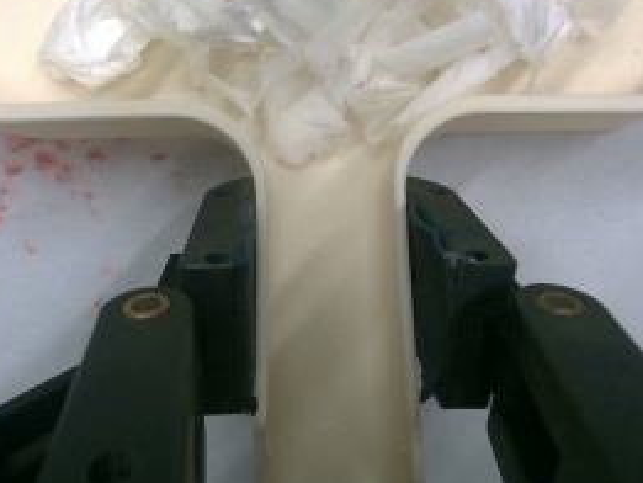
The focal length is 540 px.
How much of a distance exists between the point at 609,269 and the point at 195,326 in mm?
87

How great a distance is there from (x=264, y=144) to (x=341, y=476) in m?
0.060

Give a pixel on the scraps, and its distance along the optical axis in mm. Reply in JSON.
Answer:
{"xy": [331, 38], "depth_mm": 98}

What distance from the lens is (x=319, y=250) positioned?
0.096 metres

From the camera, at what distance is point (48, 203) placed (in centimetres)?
10.7

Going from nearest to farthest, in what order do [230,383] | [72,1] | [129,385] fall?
1. [129,385]
2. [230,383]
3. [72,1]

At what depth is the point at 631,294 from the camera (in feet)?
0.365

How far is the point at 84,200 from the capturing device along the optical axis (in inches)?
4.24

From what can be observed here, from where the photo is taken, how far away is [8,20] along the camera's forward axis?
10.0 cm

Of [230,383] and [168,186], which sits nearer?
[230,383]

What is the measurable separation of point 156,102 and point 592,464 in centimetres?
7.7

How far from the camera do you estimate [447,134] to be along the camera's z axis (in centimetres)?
10.5

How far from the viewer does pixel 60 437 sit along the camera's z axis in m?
0.049

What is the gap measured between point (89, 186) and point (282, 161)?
4.2 centimetres

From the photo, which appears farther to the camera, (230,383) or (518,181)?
(518,181)

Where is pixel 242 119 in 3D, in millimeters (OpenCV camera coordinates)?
(-15, -22, 99)

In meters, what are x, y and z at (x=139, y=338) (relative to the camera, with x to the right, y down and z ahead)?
(-0.022, 0.012, 0.063)

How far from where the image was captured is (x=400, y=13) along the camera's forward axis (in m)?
0.101
